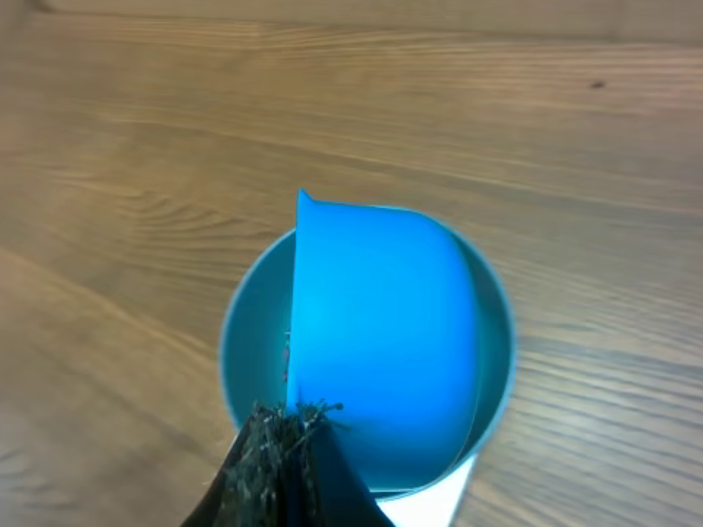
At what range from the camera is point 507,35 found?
1.496 feet

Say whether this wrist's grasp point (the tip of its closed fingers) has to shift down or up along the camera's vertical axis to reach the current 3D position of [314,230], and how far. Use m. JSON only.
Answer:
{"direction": "up", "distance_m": 0.043}

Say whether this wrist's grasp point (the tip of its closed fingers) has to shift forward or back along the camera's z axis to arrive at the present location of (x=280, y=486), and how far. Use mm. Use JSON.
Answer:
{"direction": "back", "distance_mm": 29}

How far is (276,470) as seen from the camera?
0.219ft

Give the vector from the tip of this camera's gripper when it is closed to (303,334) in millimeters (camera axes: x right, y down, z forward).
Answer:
(0, -19, 9)

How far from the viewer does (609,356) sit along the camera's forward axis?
326mm

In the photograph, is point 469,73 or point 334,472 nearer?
point 334,472

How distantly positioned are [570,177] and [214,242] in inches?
12.16

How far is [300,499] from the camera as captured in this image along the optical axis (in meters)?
0.067

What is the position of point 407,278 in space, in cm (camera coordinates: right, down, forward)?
(1.3, 0.4, 11.5)

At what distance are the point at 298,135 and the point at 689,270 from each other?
0.336 metres

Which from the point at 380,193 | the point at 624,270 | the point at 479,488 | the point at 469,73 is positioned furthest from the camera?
the point at 469,73

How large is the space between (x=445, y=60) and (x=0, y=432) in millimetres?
558

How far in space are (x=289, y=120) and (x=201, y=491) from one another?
0.352m

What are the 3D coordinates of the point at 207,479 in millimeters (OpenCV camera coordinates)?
(-111, 166, 354)

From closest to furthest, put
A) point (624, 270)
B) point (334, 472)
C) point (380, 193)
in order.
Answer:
1. point (334, 472)
2. point (624, 270)
3. point (380, 193)

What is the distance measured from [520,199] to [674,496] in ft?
0.698

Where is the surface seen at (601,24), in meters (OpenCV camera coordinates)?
(0.207, -0.200, 0.418)

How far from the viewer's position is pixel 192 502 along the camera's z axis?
349mm

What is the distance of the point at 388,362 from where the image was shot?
10.6 cm

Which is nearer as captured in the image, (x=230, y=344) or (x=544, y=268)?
(x=230, y=344)

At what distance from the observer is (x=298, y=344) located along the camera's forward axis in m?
0.103

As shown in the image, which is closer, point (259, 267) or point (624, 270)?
point (259, 267)

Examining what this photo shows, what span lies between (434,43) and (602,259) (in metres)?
0.266

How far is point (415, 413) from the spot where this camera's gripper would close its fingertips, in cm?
2.7

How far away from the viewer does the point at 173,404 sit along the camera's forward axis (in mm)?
387

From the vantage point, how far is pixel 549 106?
41.5 centimetres
